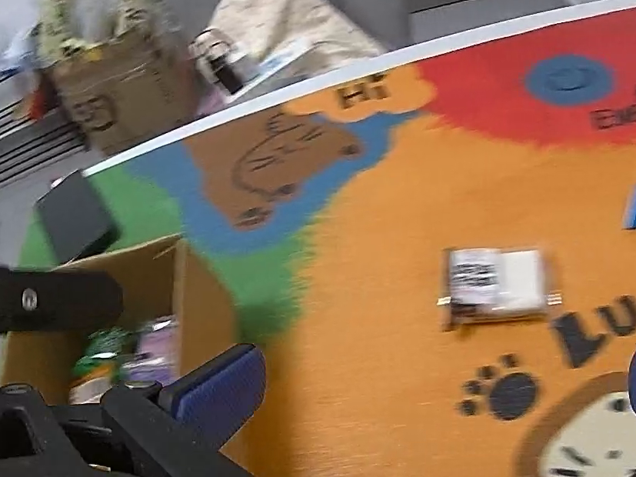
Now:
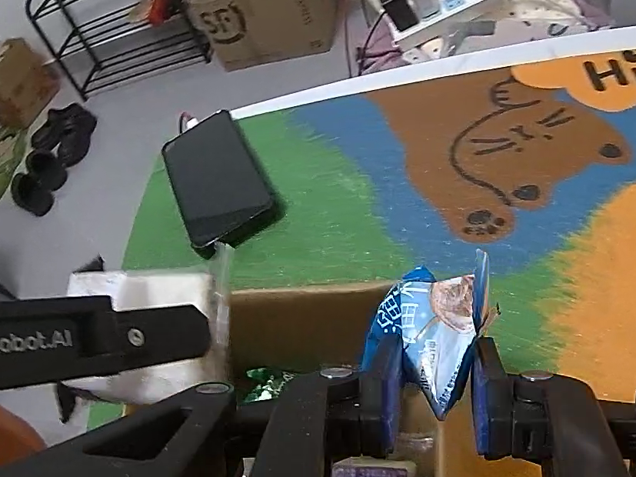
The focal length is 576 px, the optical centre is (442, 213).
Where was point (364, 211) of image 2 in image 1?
[173, 224]
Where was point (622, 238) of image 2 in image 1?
[353, 209]
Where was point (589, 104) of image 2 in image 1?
[337, 119]
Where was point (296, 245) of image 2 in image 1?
hidden
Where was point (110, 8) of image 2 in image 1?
out of view
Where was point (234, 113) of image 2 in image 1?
[87, 171]
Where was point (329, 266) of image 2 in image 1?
hidden
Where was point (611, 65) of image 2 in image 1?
[359, 87]
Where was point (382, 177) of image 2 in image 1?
[187, 198]
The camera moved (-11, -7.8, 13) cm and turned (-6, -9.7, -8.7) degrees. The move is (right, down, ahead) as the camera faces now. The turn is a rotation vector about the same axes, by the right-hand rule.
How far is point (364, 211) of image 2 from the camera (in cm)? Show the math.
Match in image 1: (173, 224)
Lens distortion: too large to triangulate
Depth by eye ≈ 42.7 cm
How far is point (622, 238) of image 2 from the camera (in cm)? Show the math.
Match in image 1: (353, 209)
Lens distortion: too large to triangulate
Depth by eye ≈ 37.5 cm
